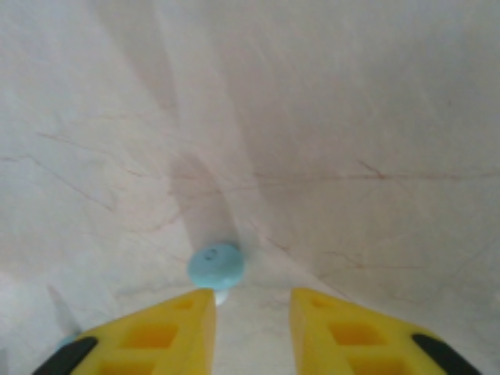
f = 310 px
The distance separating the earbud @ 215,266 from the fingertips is 21 millimeters.
